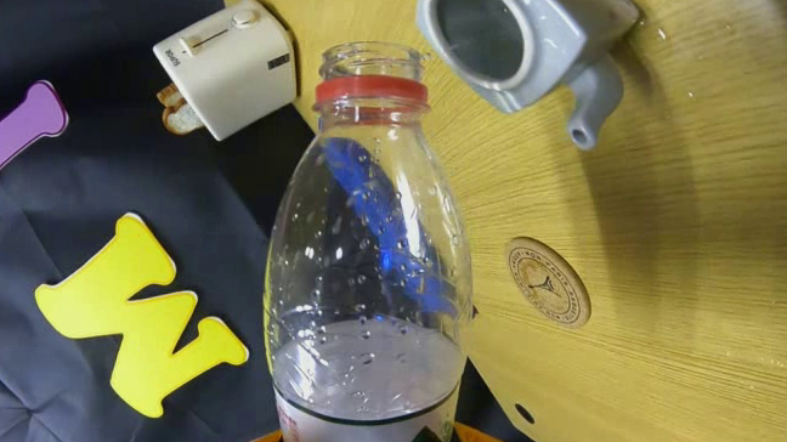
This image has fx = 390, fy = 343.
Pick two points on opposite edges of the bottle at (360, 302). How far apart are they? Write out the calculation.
Actual size ≈ 5.2 cm
Opposite edges: (265, 302), (470, 302)
Size in pixels = 470 − 265 = 205 px
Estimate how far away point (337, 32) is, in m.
0.295
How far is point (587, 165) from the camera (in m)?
0.185
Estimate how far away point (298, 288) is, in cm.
8.9
